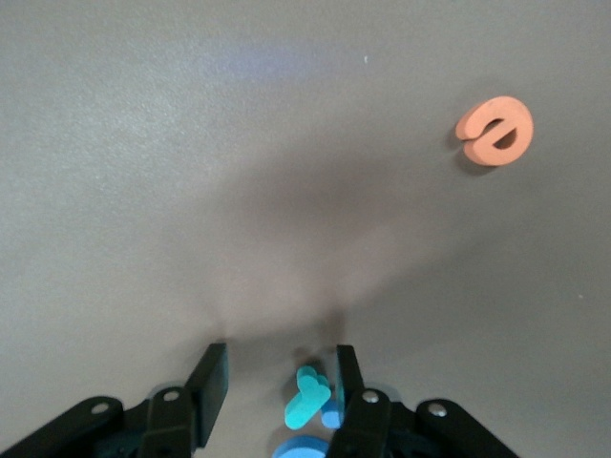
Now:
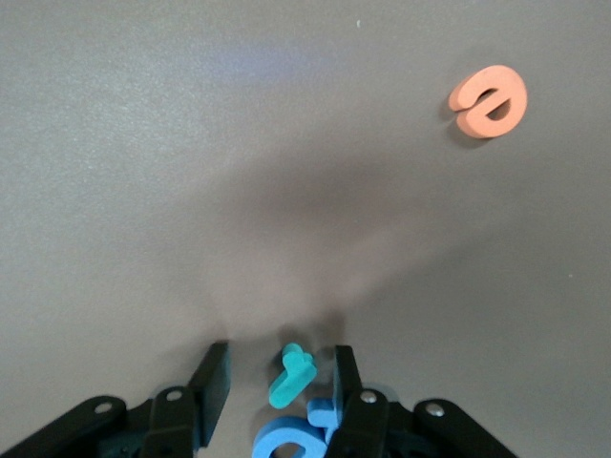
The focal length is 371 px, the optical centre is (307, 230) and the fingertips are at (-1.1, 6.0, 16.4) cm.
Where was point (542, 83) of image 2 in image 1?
[548, 111]
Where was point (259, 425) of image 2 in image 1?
[275, 444]
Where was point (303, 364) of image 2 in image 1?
[317, 387]
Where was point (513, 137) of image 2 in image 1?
[519, 165]
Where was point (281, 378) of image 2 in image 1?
[296, 400]
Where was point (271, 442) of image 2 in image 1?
out of view
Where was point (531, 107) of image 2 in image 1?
[537, 135]
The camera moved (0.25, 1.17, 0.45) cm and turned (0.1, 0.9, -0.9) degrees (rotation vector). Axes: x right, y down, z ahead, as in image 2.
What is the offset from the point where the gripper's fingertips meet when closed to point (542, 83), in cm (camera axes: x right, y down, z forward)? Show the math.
In image 1: (548, 111)
Lens distortion: small
Corrected for the turn = (548, 111) rotated by (-0.1, -0.9, 0.9) degrees = (541, 117)
Parallax in y = 117 − 83 = 34 px
Pixels from centre = 117 − 230 = -113 px
Depth = (focal length × move down − pixels from centre × move ahead) / parallax = (371 × 1.17 − (-113) × 0.45) / 34 = (434.07 − (-50.85)) / 34 = 484.92 / 34 = 14.3 cm
Right of the camera ≈ 9.2 cm
Down from the camera ≈ -5.8 cm
Offset = (right, down, depth) − fingertips = (9.2, -5.8, 14.3) − (-1.1, 6.0, 16.4) = (10.3, -11.8, -2.1) cm
If I closed now, would that point be between the fingertips? no
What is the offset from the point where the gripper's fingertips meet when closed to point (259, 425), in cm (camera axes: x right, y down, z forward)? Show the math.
In image 1: (275, 444)
Lens distortion: small
Corrected for the turn = (275, 444) rotated by (-0.1, -0.9, 0.9) degrees = (266, 445)
Parallax in y = 445 − 425 = 20 px
Pixels from centre = 445 − 230 = 215 px
Depth = (focal length × move down − pixels from centre × move ahead) / parallax = (371 × 1.17 − 215 × 0.45) / 20 = (434.07 − 96.75) / 20 = 337.32 / 20 = 16.9 cm
Right of the camera = (x − centre x) × depth / focal length = (259 − 307) × 16.9 / 371 = -2.2 cm
Down from the camera = (y − centre y) × depth / focal length = (425 − 230) × 16.9 / 371 = 8.9 cm
Offset = (right, down, depth) − fingertips = (-2.2, 8.9, 16.9) − (-1.1, 6.0, 16.4) = (-1.1, 2.9, 0.5) cm
If I closed now, would that point be between the fingertips? no
